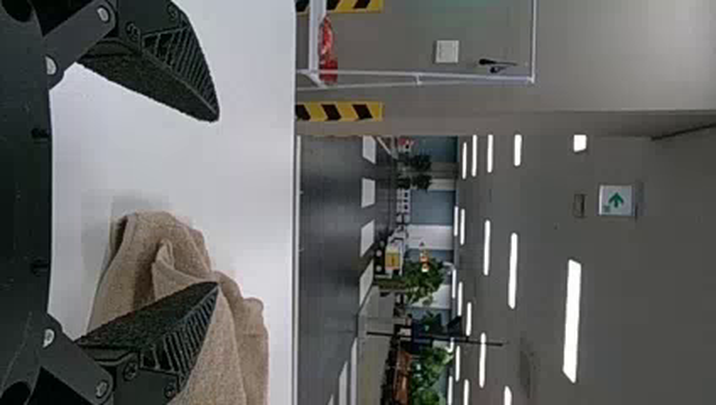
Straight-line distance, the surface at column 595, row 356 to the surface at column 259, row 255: 3.951 metres.
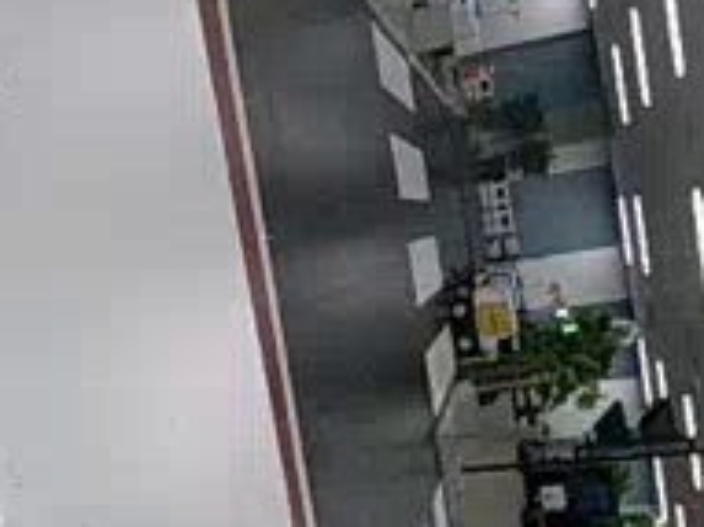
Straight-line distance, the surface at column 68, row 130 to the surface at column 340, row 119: 4.679 metres.
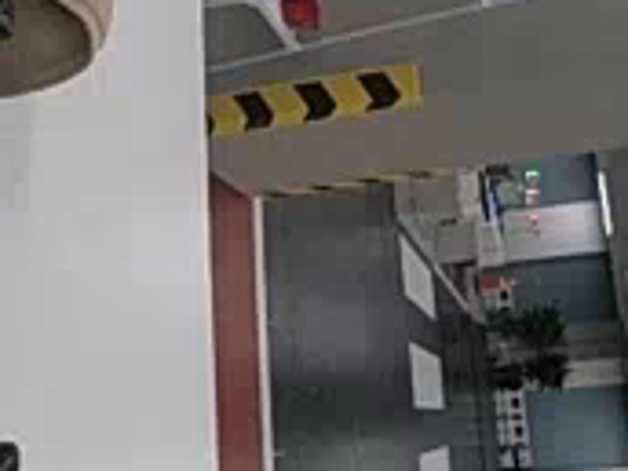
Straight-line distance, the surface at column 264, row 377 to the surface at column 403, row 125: 1.215 metres.
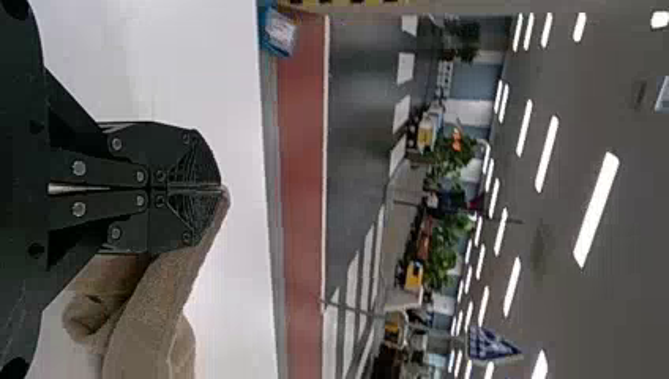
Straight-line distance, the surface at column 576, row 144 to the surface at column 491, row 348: 3.062 metres.
